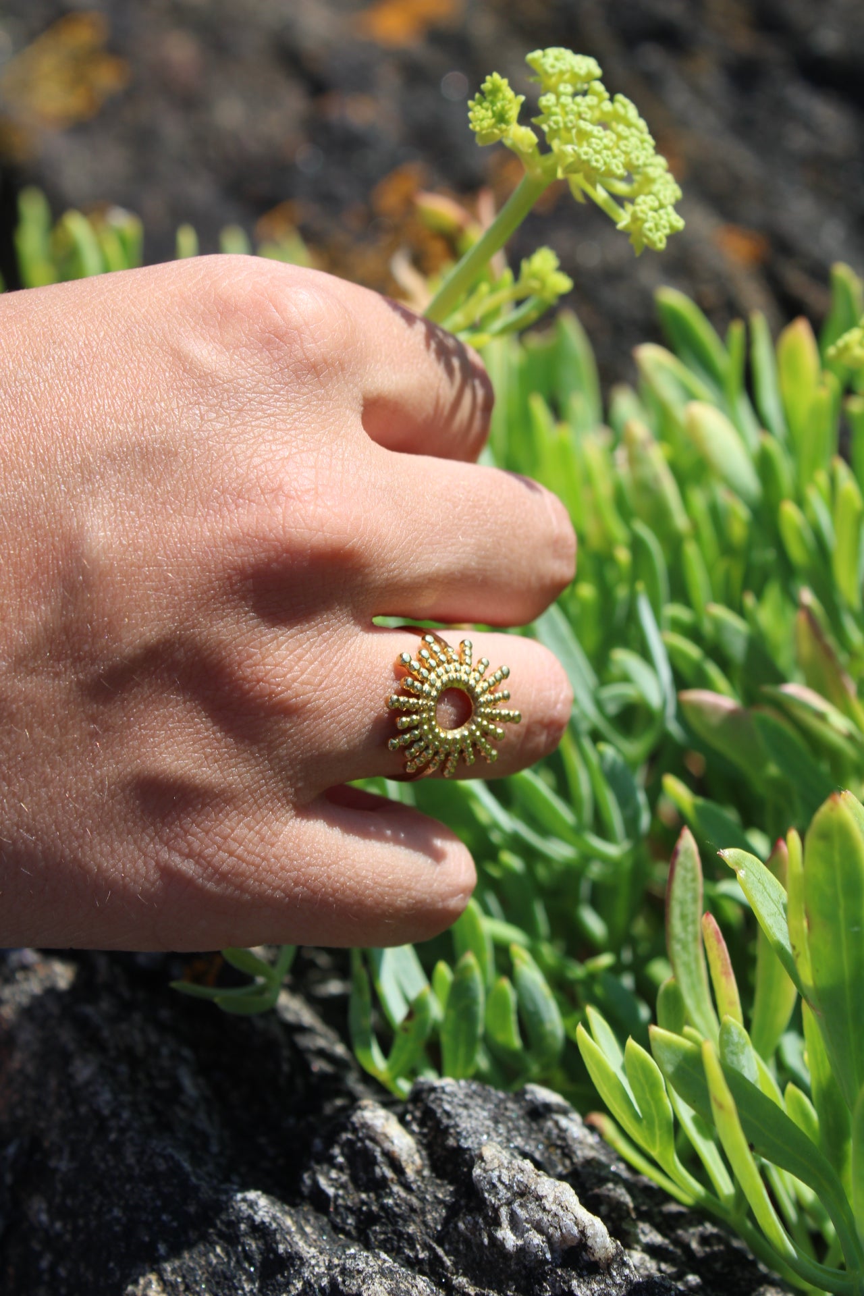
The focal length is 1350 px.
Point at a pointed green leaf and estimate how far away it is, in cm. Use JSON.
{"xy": [771, 979], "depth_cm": 19.3}
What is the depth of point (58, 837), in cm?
18.6
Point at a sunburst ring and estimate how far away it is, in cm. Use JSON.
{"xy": [426, 698], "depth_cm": 19.5}
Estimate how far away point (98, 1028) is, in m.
0.231
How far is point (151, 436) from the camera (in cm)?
18.7
